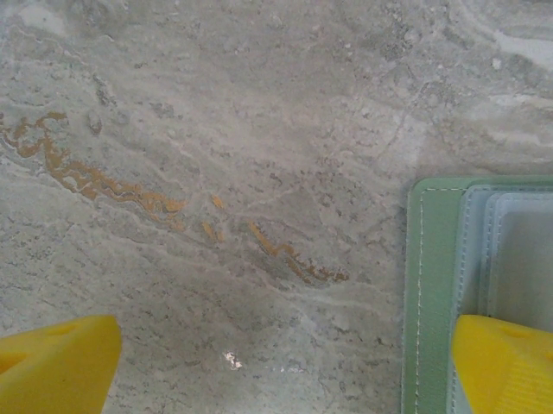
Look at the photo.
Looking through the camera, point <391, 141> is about 9.7 cm away.
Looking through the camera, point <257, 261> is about 10.4 cm away.
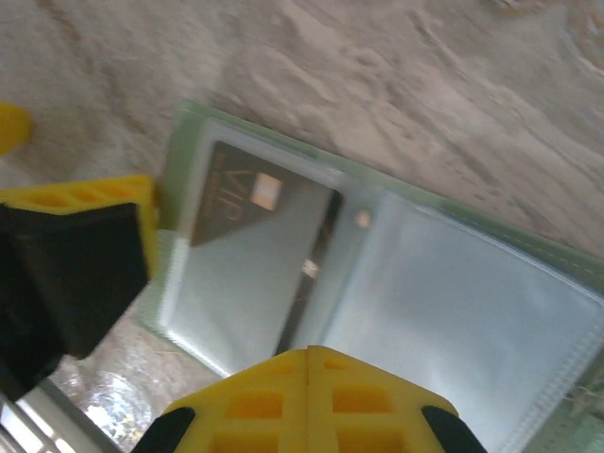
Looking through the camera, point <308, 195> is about 12.8 cm away.
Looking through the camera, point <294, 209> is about 13.0 cm away.
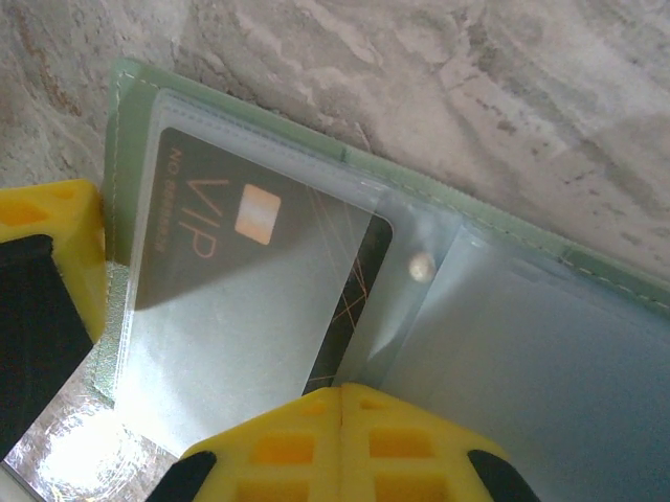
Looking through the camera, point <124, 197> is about 10.1 cm away.
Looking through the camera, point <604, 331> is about 7.2 cm away.
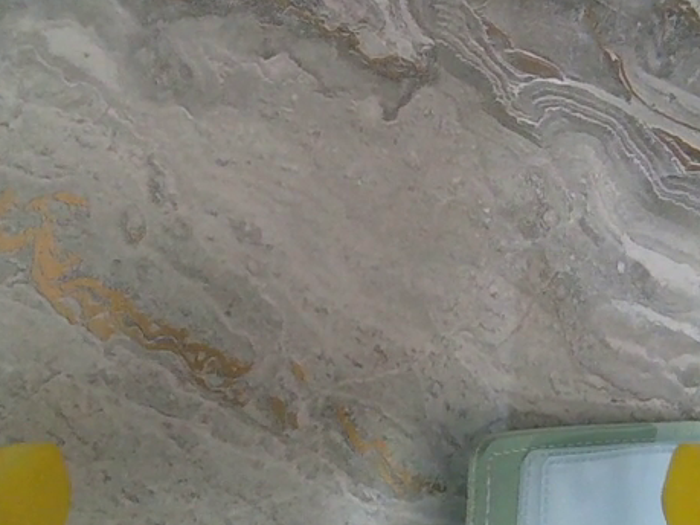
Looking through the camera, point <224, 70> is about 13.3 cm away.
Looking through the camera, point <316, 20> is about 13.8 cm away.
